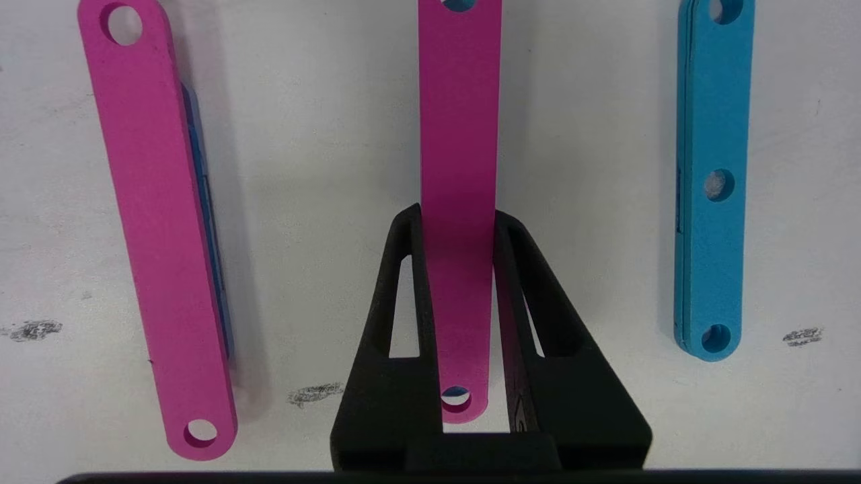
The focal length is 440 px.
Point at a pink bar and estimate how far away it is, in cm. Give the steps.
Position in the image: (458, 154)
Edges: (422, 212), (494, 212)
Apparent span = 494 − 422 = 72 px
True span ≈ 1.8 cm
Distance from the camera = focal length × true span ÷ apparent span = 440 × 1.8 ÷ 72 = 11.0 cm
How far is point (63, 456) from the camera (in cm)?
13.9
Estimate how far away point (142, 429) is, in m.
0.140
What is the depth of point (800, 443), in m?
0.164
